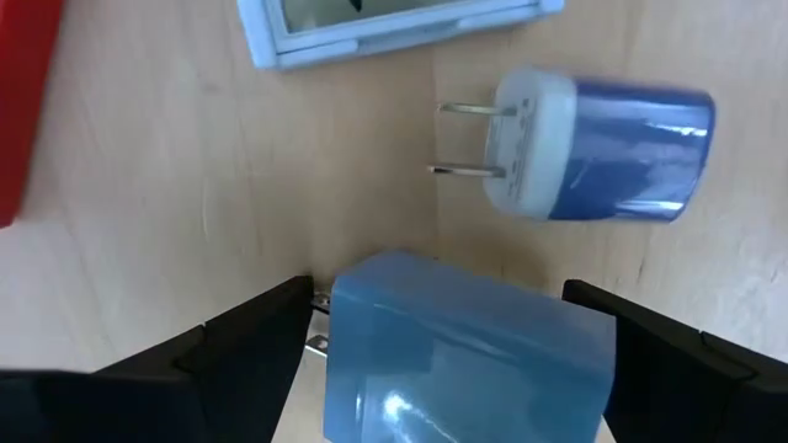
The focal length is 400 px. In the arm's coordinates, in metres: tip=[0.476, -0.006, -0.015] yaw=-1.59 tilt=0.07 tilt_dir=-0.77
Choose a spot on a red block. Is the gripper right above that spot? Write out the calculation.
Red block: pixel (22, 69)
Where the gripper would land: (434, 295)
Offset right in the image ≈ -0.082 m
Offset up in the image ≈ 0.057 m
Image right, in the arm's axes = (cos(yaw), sin(yaw)) = (cos(-1.59), sin(-1.59)) = (-0.019, -1.000)
Image up, in the arm's axes = (-sin(yaw), cos(yaw)) = (1.000, -0.019)
Move = offset right × image right + offset up × image up = -0.082 × (-0.019, -1.000) + 0.057 × (1.000, -0.019) = (0.059, 0.081) m
Goal = tip + move = (0.476, -0.006) + (0.059, 0.081) = (0.535, 0.075) m
Length of the move = √(0.059² + 0.081²) = 0.100 m
Lined up (within 0.02 m)? 0.100 ≥ 0.02, so no
